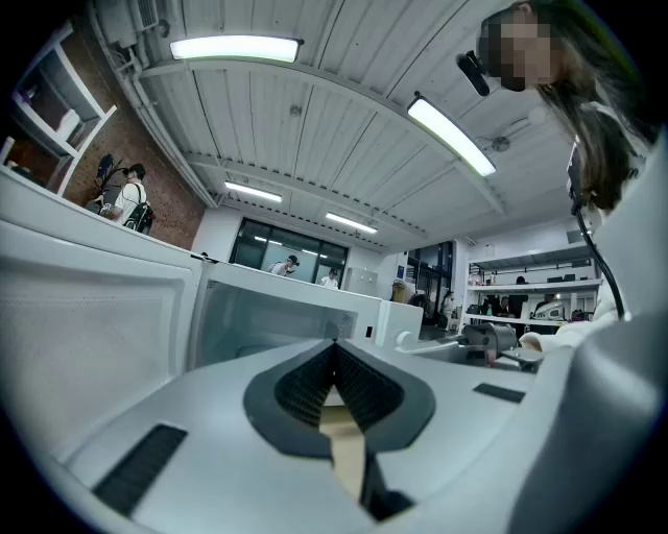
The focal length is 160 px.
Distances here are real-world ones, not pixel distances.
**Question:** How far is the point at (231, 335) from the point at (222, 195)? No need to be exact.
**Answer:** Roughly 4.0 m.

**Question:** Distance, the point at (387, 174) to the point at (264, 251)? No need to be exact.
**Answer:** Around 3.3 m, point to point.

**Question:** From the camera's point of view, is the point at (231, 199) or the point at (387, 174) farther away?
**Answer:** The point at (231, 199) is farther.

**Question:** How much distance separates the camera from the point at (401, 195)? No need to be exact.
**Answer:** That's 2.5 m.

**Question:** Along the viewing direction, how far away is the point at (222, 195)? No need to be exact.
**Answer:** 3.1 m from the camera.

**Question:** Checking: how far is the point at (264, 251) from my camera right now? No need to be exact.
**Answer:** Somewhere near 3.9 m.

